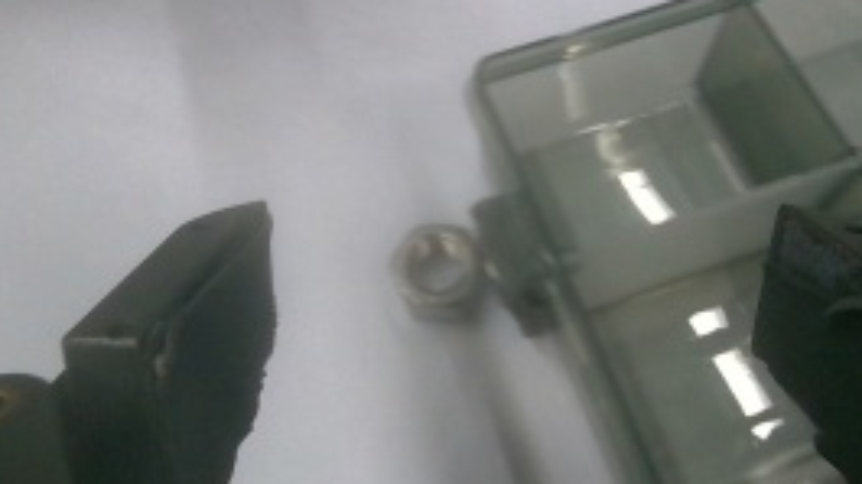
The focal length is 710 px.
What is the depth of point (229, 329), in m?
0.081
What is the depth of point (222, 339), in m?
0.080
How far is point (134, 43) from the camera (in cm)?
21.6
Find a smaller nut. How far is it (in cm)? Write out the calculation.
Position in the image: (437, 264)
Edge pixels: (437, 225), (437, 319)
Apparent size = 319 − 225 = 94 px
Real size ≈ 2.2 cm
Depth = focal length × real size ÷ apparent size = 710 × 2.2 ÷ 94 = 16.6 cm
